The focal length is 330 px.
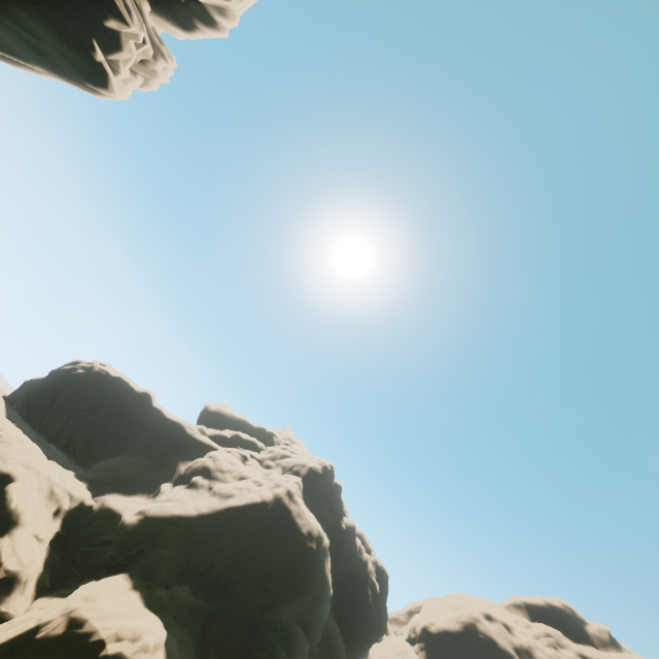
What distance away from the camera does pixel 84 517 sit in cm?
3048

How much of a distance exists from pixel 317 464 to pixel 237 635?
82.7 ft

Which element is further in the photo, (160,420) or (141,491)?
(160,420)

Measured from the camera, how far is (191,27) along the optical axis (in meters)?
24.0

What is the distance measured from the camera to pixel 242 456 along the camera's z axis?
164 feet

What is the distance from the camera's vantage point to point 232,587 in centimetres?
3222

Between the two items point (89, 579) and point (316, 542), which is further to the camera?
point (316, 542)

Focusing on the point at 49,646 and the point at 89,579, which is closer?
the point at 49,646

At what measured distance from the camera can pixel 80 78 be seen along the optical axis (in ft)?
66.8

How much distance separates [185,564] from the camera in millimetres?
31188

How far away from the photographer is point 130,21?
17.2 meters

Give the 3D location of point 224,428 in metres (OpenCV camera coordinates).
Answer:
(-20.00, 19.02, 63.06)

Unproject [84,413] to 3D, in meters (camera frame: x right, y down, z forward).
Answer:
(-33.31, 11.43, 44.88)

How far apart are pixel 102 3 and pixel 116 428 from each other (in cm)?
4596

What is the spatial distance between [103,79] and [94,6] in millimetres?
4239

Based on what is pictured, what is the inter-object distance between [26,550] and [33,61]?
31712 millimetres

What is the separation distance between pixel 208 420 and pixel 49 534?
131 feet

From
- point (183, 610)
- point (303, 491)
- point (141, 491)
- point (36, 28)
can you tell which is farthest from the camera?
point (303, 491)

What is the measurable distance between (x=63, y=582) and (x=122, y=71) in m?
38.0

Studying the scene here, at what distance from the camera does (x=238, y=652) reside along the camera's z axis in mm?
30016

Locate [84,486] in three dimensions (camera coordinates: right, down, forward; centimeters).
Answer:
(-2410, 1547, 3247)

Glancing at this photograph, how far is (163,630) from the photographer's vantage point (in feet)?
76.2

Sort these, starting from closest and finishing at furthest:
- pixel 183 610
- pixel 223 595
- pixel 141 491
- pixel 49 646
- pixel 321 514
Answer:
pixel 49 646
pixel 183 610
pixel 223 595
pixel 141 491
pixel 321 514
